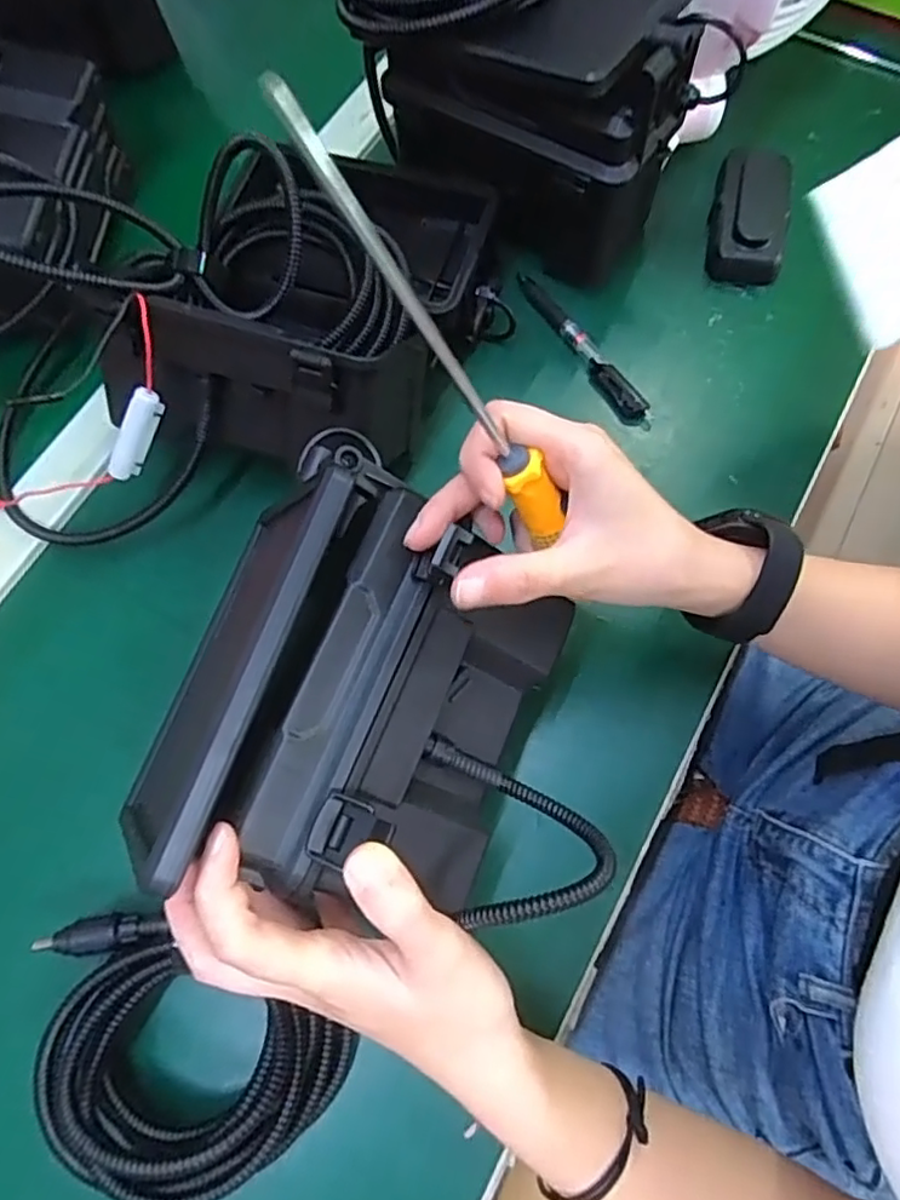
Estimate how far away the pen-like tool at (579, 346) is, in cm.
47.9
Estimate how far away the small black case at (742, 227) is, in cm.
50.3
